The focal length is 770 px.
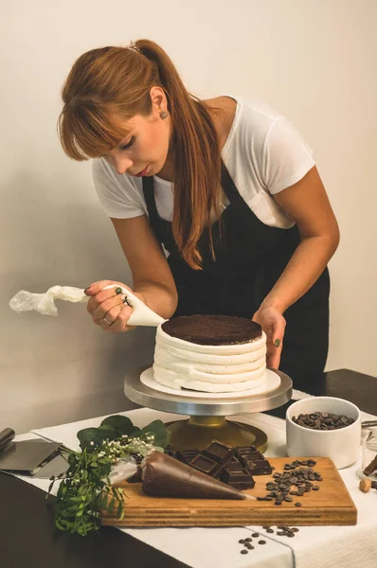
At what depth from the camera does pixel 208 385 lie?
1.46m

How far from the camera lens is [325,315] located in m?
2.30

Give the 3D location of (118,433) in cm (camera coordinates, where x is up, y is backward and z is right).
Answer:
(-28, -145, -13)

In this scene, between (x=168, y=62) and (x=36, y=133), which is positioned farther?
(x=36, y=133)

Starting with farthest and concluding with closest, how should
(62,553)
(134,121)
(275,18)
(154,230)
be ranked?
(275,18), (154,230), (134,121), (62,553)

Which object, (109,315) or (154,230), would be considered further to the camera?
(154,230)

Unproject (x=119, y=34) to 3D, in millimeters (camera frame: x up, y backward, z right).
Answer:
(724, -2238, -199)

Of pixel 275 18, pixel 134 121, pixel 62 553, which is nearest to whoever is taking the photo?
pixel 62 553

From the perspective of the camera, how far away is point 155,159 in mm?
1703

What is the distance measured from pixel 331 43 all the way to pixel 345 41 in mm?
79

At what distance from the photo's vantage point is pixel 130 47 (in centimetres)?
173

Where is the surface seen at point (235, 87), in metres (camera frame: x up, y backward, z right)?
(0.65, -2.55, 0.16)

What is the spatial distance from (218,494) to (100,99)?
82 centimetres

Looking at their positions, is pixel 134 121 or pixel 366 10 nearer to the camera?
pixel 134 121

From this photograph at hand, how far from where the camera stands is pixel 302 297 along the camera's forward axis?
2.23 m

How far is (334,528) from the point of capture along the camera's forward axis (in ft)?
3.87

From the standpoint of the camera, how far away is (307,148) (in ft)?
6.29

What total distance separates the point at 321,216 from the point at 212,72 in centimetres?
80

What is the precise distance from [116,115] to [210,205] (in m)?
0.40

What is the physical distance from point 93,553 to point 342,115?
217cm

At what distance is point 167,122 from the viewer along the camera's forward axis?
68.2 inches

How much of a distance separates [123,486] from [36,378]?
3.30ft

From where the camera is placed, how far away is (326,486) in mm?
1266
